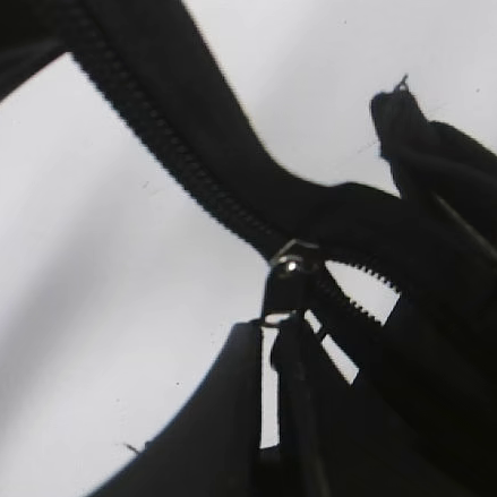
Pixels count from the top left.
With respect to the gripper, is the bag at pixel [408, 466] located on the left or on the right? right
